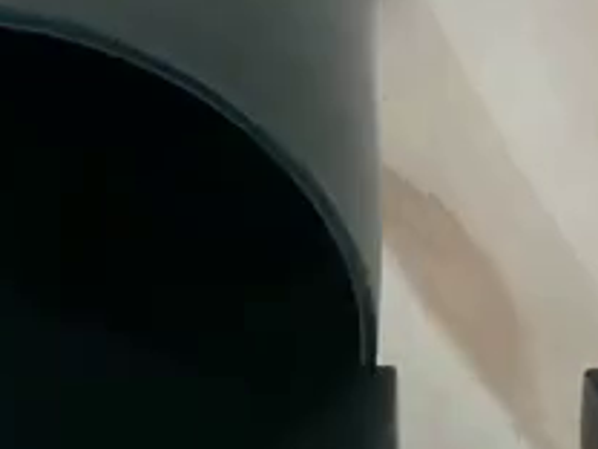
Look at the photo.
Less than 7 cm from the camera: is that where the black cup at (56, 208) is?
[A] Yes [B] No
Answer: B
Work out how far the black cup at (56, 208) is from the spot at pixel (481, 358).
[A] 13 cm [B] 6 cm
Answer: A
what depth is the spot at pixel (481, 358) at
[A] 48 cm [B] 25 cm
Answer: B
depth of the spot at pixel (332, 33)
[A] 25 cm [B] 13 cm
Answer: B
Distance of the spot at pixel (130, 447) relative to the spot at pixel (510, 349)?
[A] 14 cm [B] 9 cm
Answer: A
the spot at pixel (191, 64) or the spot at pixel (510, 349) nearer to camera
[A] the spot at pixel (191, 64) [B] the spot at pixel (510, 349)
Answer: A
